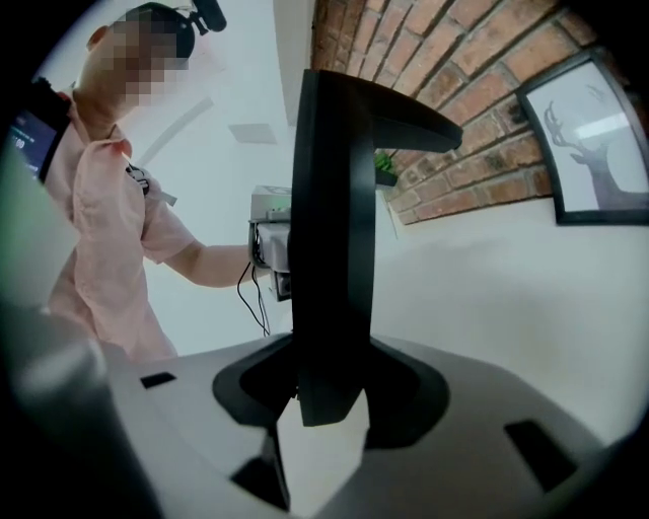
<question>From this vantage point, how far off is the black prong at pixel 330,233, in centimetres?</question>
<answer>7.2 centimetres</answer>
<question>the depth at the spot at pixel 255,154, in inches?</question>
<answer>24.9 inches</answer>
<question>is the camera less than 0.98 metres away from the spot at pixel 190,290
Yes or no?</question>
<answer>yes</answer>
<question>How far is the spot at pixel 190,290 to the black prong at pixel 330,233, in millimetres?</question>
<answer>849 millimetres</answer>
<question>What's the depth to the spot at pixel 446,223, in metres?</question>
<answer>0.354 metres</answer>
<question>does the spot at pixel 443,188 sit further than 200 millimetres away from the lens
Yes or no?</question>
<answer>yes</answer>
